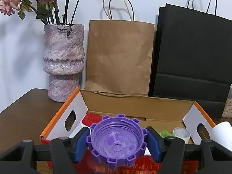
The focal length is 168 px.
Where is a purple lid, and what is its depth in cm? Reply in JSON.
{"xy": [117, 139], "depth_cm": 14.3}
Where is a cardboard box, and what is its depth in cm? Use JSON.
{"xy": [137, 102], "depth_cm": 45.0}
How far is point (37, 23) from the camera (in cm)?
54.0
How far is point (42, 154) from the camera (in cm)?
9.3
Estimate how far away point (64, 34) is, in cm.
42.9
